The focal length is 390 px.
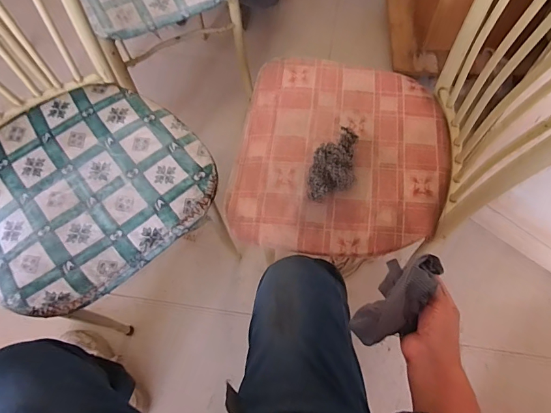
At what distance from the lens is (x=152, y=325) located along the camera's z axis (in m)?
1.010

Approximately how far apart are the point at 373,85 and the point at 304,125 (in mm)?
162

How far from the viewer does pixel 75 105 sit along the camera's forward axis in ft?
2.412

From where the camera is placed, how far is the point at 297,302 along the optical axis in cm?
55.6

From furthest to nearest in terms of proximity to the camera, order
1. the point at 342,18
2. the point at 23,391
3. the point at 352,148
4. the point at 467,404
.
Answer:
the point at 342,18 > the point at 352,148 > the point at 23,391 > the point at 467,404

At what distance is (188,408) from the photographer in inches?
35.29

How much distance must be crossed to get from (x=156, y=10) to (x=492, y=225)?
3.193 ft

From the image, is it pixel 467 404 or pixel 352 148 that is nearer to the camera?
pixel 467 404

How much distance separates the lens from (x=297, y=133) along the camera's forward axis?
678 mm

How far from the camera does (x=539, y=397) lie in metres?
0.853

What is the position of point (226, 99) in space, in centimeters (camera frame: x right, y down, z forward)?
(-15.6, -34.7, 128.7)

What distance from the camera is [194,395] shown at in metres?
0.908

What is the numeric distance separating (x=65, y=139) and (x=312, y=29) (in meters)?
1.000

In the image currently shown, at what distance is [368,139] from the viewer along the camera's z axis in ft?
2.182

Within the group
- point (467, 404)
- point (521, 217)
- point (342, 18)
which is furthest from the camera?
point (342, 18)

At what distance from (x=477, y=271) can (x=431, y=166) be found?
0.549 m

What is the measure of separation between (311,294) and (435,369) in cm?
20.5

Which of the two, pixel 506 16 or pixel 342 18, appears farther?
pixel 342 18

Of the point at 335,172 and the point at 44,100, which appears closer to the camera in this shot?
the point at 335,172

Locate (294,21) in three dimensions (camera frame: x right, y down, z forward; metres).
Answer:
(0.071, -0.675, 1.420)

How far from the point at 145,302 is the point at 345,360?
663 millimetres

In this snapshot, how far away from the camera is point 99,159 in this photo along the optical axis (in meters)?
0.691

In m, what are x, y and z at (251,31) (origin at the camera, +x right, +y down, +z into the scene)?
(-0.082, -0.615, 1.381)
